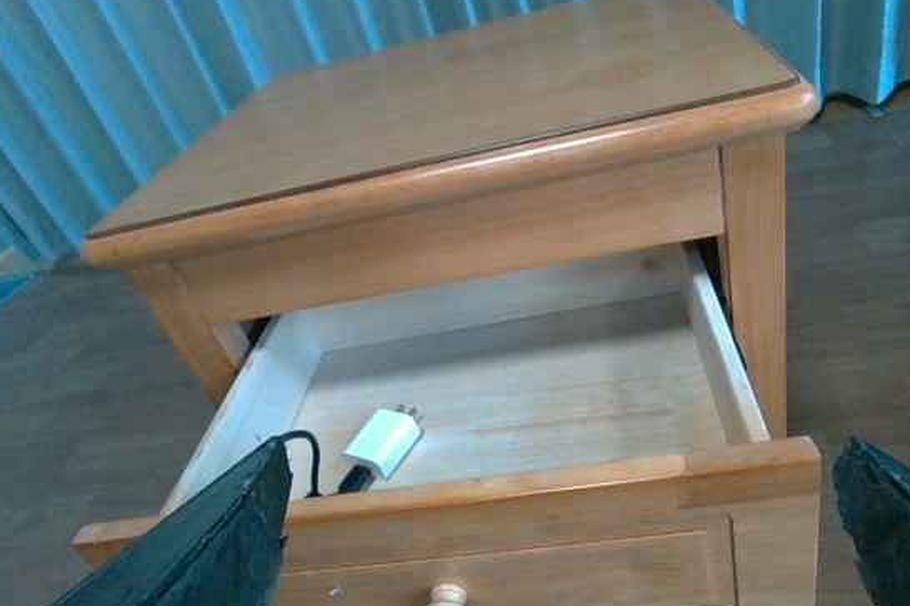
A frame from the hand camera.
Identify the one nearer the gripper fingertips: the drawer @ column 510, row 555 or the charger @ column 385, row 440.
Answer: The drawer
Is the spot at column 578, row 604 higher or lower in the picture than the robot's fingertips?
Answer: Lower
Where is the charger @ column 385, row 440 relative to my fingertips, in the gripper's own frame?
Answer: Left: 0.087 m, down: 0.253 m and forward: 0.287 m
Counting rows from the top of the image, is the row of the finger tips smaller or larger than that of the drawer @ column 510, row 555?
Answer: Smaller
